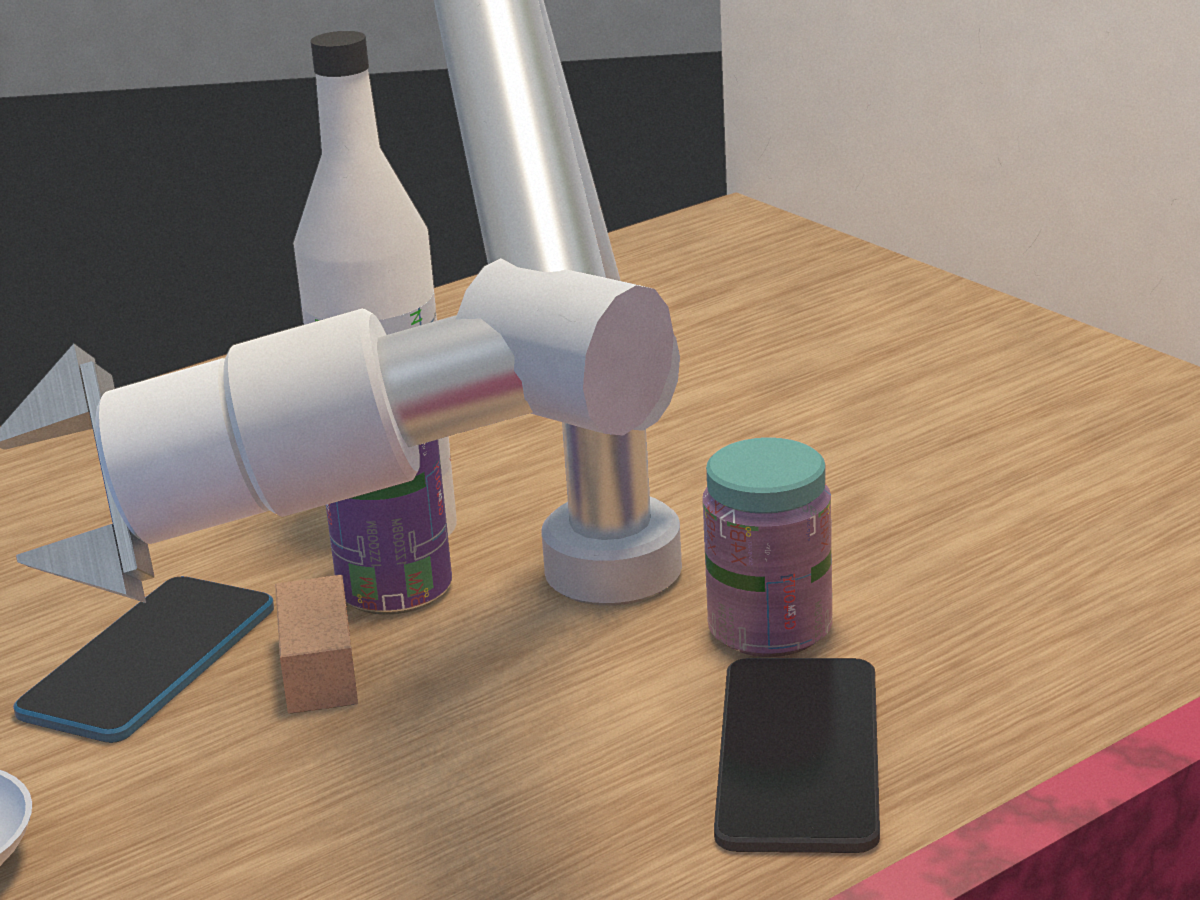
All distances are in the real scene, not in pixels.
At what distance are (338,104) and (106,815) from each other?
398 millimetres

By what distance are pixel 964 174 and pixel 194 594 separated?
2.172 feet

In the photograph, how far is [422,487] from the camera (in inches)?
47.41

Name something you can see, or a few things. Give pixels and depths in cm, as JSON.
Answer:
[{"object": "box", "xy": [315, 644], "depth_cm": 113.8}, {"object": "phone", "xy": [798, 757], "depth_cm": 106.9}]

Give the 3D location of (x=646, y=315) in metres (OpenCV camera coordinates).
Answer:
(0.018, -0.052, 0.856)

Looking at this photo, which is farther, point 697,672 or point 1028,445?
point 1028,445

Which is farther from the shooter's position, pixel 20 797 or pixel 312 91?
pixel 312 91

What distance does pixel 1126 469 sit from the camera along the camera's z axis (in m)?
1.336

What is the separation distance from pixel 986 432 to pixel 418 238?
0.397m

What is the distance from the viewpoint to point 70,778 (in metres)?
1.105

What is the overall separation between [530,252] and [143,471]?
17.3 centimetres

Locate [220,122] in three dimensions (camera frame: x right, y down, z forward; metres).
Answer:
(-0.722, -0.623, 4.182)

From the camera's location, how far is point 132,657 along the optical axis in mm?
1191

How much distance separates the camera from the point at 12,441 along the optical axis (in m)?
0.888

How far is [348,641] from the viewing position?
1.139m

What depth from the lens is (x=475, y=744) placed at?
111.1 cm

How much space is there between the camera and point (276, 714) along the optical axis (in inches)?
45.15
